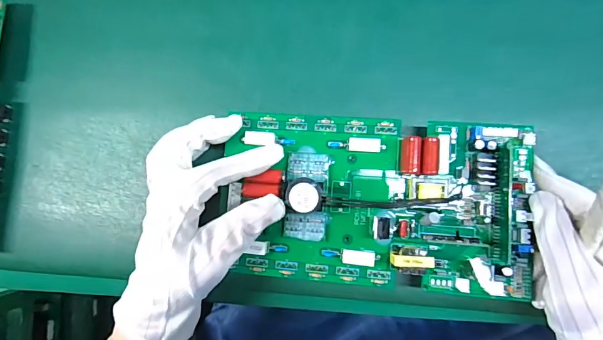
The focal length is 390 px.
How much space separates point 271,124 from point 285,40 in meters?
0.086

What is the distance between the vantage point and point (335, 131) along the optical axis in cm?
30.2

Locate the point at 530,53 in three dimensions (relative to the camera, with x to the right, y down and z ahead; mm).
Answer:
(189, -97, 324)

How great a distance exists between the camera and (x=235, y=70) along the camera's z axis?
0.346 meters

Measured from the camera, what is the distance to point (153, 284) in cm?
26.7

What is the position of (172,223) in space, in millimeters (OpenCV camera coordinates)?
(-87, 36, 257)

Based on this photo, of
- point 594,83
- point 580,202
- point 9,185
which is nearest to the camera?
point 580,202

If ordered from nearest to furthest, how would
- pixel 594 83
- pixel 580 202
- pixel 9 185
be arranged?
1. pixel 580 202
2. pixel 594 83
3. pixel 9 185

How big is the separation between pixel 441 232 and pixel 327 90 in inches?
5.84

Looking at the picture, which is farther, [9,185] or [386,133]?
[9,185]

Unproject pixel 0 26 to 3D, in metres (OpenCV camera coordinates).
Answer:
(-0.273, -0.131, 0.336)

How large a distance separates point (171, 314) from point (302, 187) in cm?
12.7

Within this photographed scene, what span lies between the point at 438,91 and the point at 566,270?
0.160 meters

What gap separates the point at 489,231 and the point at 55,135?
0.376 meters

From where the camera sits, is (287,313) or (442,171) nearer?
(442,171)

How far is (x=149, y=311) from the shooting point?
267 mm

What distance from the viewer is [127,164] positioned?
344 mm

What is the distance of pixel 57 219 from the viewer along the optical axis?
1.127 feet

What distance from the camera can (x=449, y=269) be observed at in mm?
289

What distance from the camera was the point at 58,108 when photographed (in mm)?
354

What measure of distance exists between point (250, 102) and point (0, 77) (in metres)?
0.239

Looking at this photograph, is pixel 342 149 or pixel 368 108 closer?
pixel 342 149

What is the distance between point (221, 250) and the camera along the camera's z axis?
0.869ft
